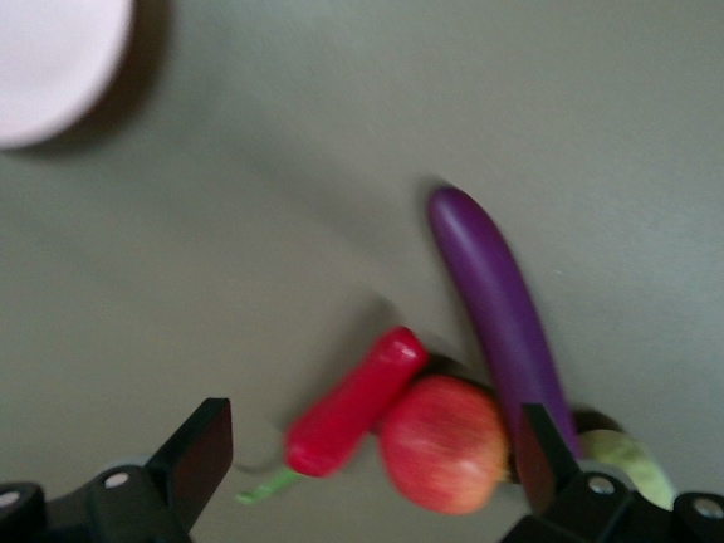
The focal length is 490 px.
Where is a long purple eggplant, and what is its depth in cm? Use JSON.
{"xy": [482, 265], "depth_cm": 26.7}
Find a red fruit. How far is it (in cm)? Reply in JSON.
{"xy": [443, 436], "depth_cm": 26.8}
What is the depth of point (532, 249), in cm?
30.5
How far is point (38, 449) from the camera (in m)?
0.365
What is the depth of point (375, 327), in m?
0.324
